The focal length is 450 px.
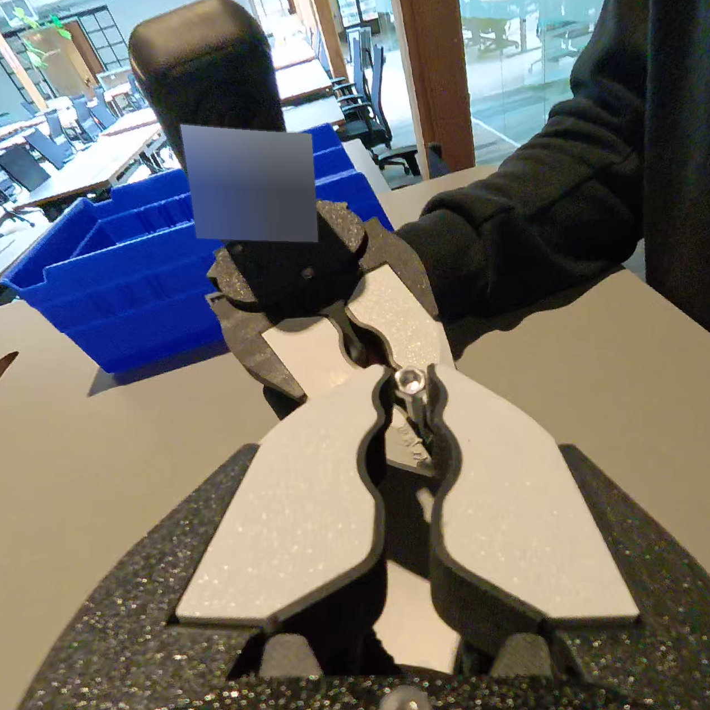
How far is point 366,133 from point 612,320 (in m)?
3.984

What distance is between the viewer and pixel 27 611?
253mm

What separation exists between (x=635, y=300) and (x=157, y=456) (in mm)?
358

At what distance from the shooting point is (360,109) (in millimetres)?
4021

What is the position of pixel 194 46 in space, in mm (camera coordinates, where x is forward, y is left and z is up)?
(161, 47, 94)

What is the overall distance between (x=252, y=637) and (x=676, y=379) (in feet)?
0.911

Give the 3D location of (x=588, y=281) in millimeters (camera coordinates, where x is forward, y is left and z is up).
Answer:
(348, -188, 58)

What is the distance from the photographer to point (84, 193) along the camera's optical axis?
150.81 inches

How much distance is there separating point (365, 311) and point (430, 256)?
0.142 meters

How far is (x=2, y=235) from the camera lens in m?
4.929

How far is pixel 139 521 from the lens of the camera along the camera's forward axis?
0.283 metres

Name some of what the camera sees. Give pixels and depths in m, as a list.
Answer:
- dark sleeve (513,233): 0.321 m
- grey table (47,454): 0.366 m

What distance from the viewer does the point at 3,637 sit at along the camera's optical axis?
244mm

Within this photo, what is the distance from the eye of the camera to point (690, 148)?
0.877ft

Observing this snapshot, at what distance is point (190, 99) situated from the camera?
0.170 meters
